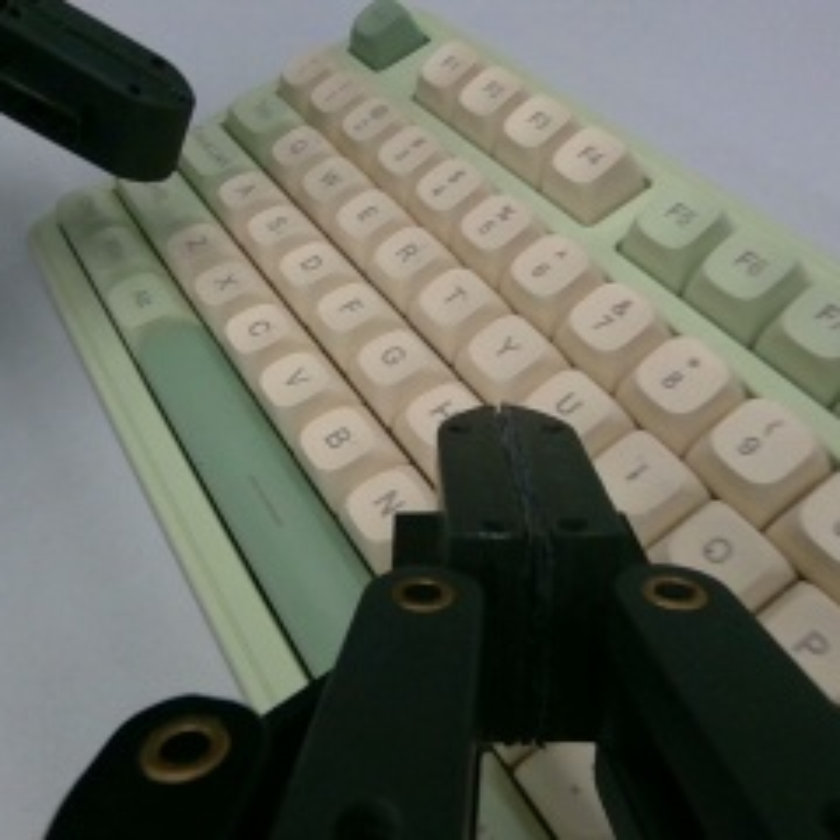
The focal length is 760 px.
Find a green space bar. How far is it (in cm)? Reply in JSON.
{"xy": [295, 551], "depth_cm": 13.8}
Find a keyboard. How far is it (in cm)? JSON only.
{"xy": [414, 253], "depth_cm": 17.4}
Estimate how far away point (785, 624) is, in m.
0.114
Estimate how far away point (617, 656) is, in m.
0.068
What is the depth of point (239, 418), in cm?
15.8
